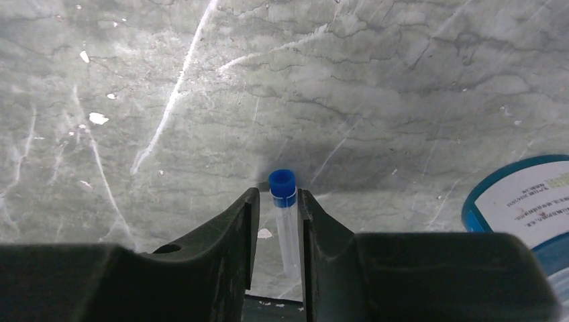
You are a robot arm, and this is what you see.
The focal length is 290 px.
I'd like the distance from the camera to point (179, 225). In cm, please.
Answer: ~17.5 centimetres
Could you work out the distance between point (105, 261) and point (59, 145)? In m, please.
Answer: ~0.147 metres
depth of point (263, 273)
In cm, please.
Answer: ~20.3 centimetres
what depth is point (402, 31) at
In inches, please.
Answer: ~4.2 inches
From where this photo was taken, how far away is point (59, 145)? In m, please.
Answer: ~0.144 metres
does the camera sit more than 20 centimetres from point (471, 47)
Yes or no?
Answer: No
